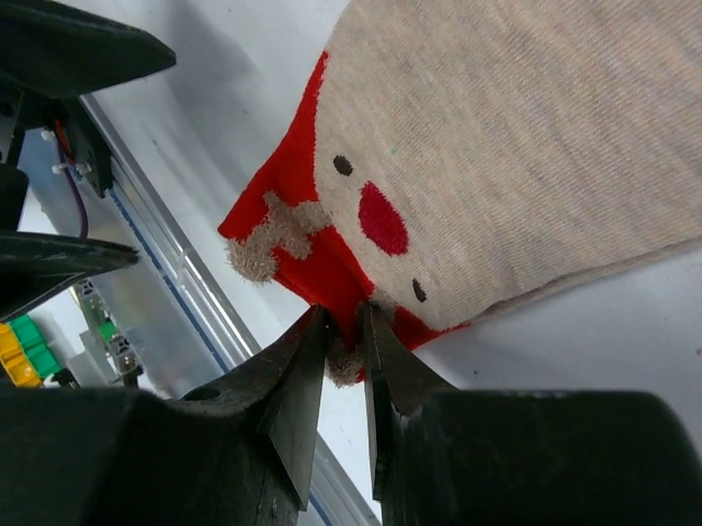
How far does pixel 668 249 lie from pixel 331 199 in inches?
3.47

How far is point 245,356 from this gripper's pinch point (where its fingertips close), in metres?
0.161

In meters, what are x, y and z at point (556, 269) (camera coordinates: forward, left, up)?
(0.092, -0.042, -0.002)

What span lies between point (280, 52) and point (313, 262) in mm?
68

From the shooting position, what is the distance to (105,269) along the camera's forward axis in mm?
127

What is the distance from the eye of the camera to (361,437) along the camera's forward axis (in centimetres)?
21.7

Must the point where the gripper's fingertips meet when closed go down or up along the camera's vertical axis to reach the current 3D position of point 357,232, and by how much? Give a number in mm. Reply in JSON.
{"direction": "up", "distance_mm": 27}

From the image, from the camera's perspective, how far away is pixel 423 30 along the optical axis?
0.283 ft

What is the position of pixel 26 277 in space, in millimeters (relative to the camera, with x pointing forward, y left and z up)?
(145, 114, -6)

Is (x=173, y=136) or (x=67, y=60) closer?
(x=67, y=60)

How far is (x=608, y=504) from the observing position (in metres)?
0.029

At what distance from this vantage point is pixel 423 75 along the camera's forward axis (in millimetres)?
91

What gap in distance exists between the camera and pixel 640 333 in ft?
0.296

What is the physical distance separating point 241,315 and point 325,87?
7.26 inches

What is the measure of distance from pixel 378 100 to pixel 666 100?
0.058 m

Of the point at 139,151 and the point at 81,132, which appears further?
the point at 81,132

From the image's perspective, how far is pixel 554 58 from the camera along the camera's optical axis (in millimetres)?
73

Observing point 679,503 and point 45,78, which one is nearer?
point 679,503

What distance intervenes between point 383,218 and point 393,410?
8.4cm

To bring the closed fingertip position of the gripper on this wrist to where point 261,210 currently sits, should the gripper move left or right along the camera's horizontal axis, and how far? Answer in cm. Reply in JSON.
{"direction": "left", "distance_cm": 2.7}

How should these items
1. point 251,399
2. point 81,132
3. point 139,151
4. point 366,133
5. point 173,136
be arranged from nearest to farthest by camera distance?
point 251,399 < point 366,133 < point 173,136 < point 139,151 < point 81,132

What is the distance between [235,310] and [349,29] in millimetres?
213

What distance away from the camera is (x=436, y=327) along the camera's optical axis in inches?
4.85

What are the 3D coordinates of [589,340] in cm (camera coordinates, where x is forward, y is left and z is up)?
(10.0, -5.4, -1.9)

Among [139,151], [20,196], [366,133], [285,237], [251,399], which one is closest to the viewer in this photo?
[251,399]

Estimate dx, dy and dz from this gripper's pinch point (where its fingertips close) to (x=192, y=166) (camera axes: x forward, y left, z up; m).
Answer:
(0.076, 0.082, 0.068)

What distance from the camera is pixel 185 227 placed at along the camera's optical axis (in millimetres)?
274
